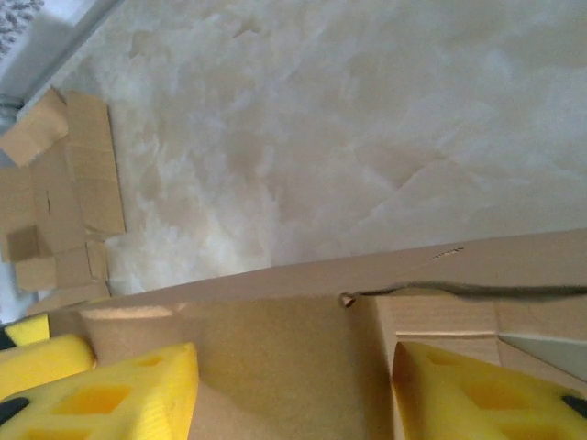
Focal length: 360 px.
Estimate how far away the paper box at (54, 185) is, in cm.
46.4
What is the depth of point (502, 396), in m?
0.069
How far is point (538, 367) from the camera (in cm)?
17.1
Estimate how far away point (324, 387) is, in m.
0.076
